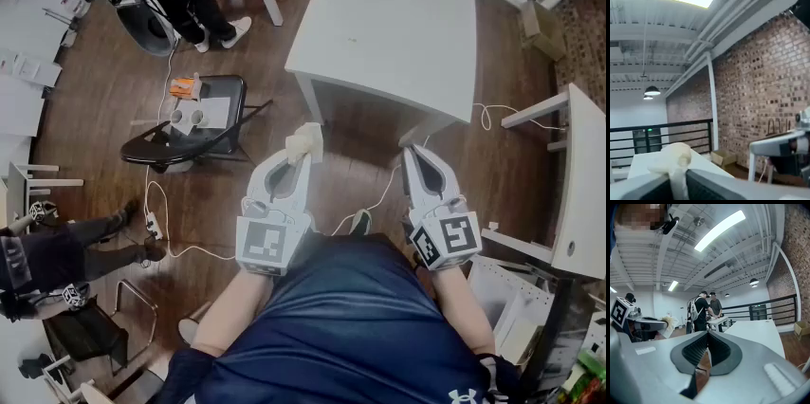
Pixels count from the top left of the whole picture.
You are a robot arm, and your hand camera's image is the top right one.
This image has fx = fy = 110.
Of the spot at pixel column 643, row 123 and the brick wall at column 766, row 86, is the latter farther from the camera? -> nope
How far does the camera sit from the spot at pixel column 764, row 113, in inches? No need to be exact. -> 65 inches
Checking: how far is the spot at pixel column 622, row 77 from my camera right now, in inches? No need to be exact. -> 147 inches
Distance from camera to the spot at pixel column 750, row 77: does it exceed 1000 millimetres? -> yep
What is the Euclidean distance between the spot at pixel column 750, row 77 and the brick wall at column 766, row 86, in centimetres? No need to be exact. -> 30 centimetres
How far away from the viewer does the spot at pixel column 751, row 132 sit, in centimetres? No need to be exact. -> 183 centimetres
